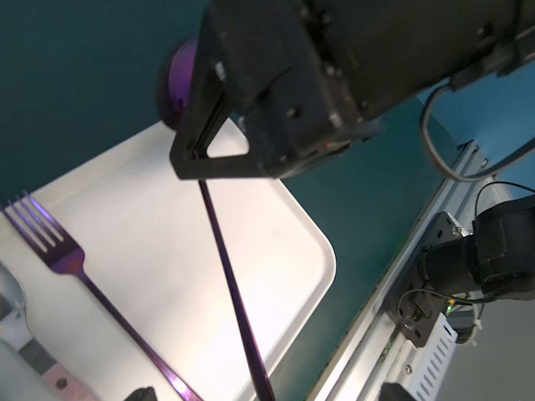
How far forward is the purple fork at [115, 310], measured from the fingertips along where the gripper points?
0.094 m
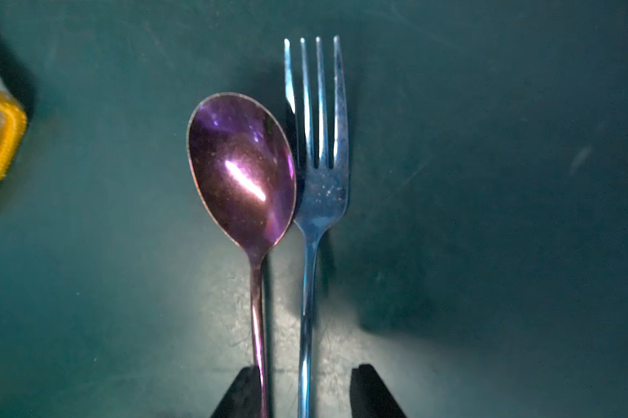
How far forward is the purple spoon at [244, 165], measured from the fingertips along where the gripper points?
0.031 m
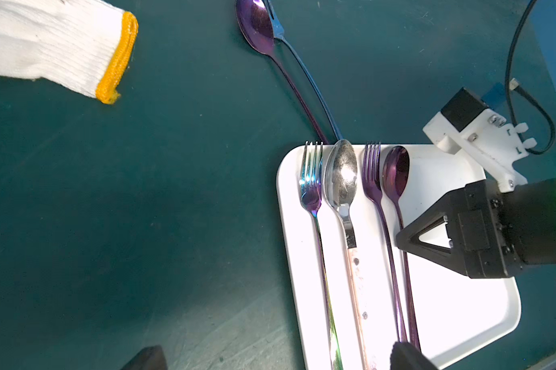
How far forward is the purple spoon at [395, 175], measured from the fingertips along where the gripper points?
0.197 m
